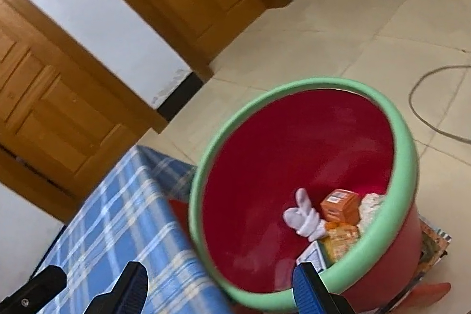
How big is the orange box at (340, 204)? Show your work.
Physical size ≈ 5.1 cm
Edge pixels: (338, 222), (343, 189)
Apparent size = √((343 - 338)² + (222 - 189)²) = 33 px
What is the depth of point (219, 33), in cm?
196.5
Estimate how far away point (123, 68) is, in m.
1.597
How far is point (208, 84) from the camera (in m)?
1.836
